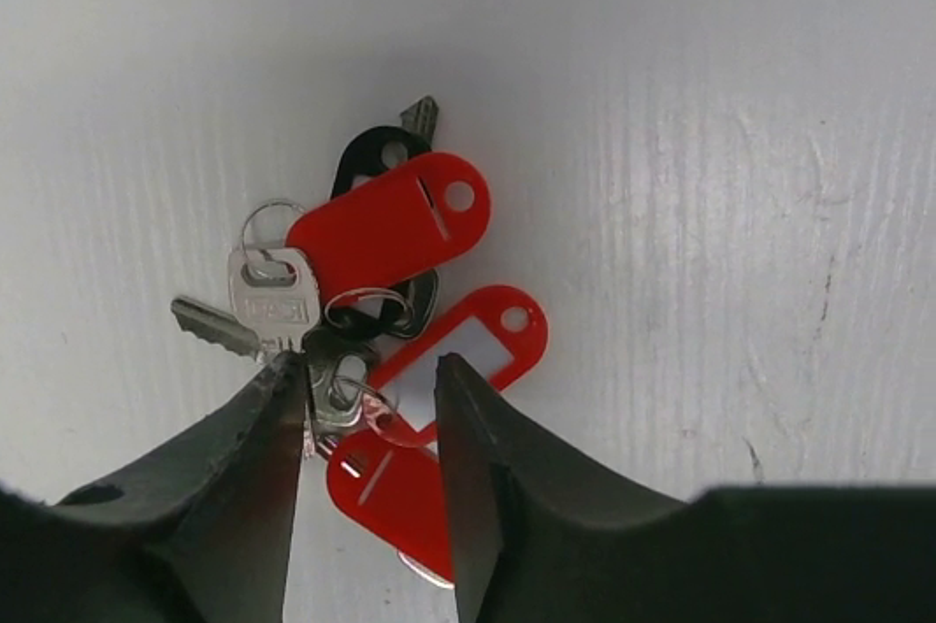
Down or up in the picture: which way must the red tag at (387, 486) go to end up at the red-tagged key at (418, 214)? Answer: up
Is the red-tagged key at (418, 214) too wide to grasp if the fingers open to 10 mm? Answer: yes
